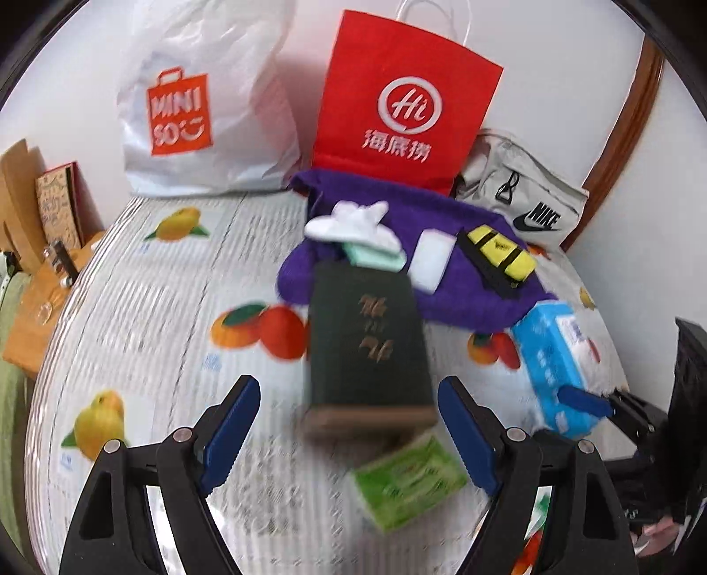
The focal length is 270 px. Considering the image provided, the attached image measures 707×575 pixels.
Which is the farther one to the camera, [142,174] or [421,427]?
[142,174]

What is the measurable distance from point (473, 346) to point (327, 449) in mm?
180

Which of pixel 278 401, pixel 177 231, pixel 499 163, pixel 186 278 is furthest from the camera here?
pixel 499 163

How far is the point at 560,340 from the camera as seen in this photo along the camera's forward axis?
0.222 metres

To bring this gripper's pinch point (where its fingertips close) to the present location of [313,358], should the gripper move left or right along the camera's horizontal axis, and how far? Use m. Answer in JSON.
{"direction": "left", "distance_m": 0.021}

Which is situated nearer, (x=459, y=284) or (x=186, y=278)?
(x=186, y=278)

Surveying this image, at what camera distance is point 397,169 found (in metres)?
0.355

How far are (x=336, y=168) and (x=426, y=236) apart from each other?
0.684ft

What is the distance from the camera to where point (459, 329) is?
0.892ft

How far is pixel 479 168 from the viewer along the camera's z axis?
1.246 feet

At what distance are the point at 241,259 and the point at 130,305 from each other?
12.4 cm

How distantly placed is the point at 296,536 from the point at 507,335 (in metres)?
0.297

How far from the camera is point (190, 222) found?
27.1 centimetres

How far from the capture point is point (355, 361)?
0.509 ft

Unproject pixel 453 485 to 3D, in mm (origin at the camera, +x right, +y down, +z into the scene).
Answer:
(71, 122, 148)

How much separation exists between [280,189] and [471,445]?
0.366 metres

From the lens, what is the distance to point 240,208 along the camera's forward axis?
30.3 centimetres

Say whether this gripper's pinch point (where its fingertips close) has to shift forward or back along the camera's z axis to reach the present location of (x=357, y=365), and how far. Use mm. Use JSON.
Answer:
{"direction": "forward", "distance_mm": 24}

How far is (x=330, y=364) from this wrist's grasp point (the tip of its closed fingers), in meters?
0.023

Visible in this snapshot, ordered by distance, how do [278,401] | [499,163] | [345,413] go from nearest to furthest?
[345,413] < [278,401] < [499,163]

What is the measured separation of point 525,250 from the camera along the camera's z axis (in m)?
0.355

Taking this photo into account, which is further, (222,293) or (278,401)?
(222,293)

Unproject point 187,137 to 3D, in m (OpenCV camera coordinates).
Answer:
(-0.172, -0.180, 0.209)

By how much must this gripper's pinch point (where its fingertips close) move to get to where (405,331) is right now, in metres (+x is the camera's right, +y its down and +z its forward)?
(0.037, -0.019, 0.046)

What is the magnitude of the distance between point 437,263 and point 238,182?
24.8 cm

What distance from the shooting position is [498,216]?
39.6cm

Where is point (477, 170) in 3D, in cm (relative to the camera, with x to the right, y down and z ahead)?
(21.6, -23.1, 38.1)
